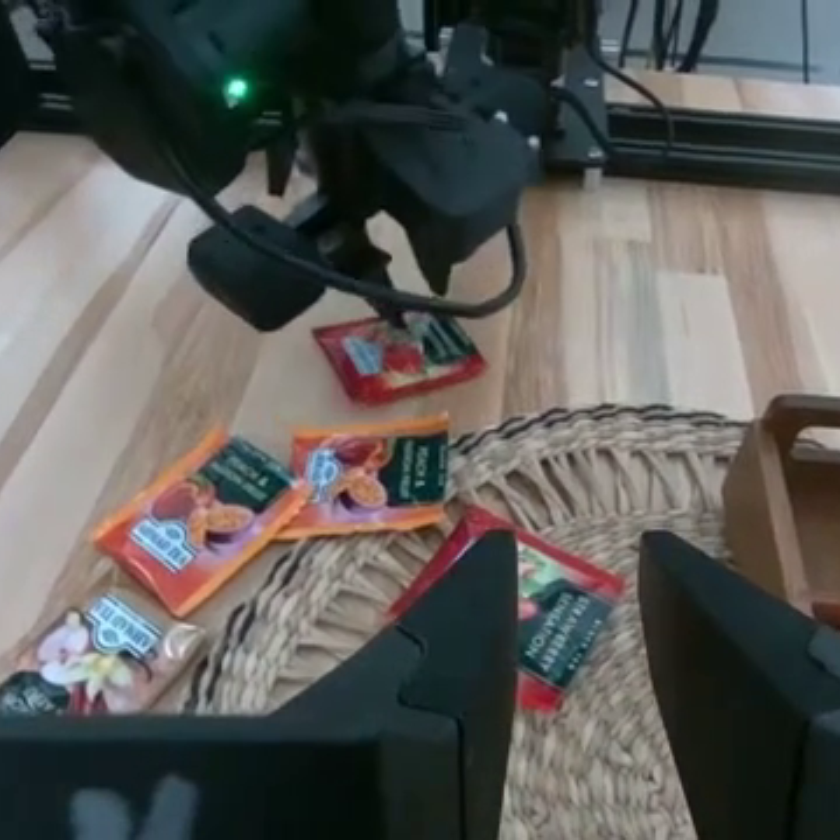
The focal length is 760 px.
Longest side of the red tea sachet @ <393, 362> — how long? 7.3 cm
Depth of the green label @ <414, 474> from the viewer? 34.4 cm
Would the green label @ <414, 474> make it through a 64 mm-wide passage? Yes
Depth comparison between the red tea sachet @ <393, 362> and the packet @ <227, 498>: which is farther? The red tea sachet
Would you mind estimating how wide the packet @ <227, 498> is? 7.5 cm
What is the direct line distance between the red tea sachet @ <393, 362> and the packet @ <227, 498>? 10.9 cm
